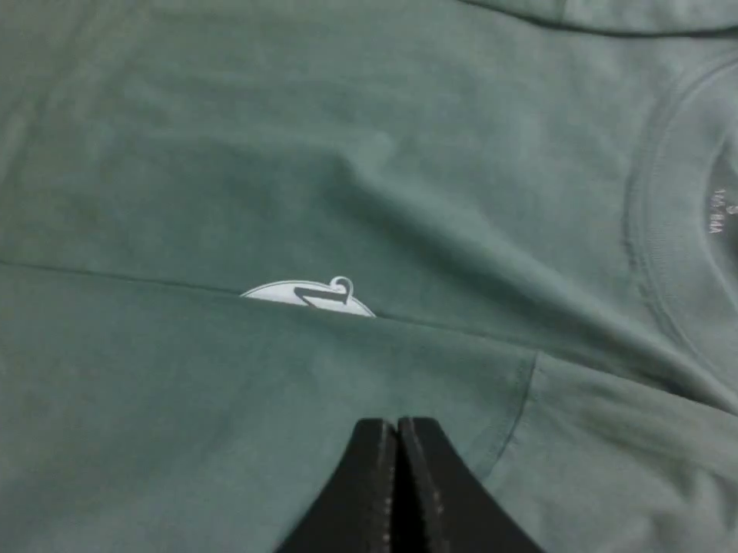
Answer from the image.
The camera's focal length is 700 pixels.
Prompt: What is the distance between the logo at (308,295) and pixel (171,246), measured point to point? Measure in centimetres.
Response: It comes to 6.2 centimetres.

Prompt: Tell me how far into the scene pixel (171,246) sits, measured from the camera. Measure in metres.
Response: Estimated at 0.287 metres.

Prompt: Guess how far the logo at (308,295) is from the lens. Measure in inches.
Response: Around 10.8 inches.

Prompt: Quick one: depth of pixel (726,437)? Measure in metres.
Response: Estimated at 0.243 metres.

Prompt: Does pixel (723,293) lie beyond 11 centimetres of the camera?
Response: Yes

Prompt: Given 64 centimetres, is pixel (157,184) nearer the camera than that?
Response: Yes

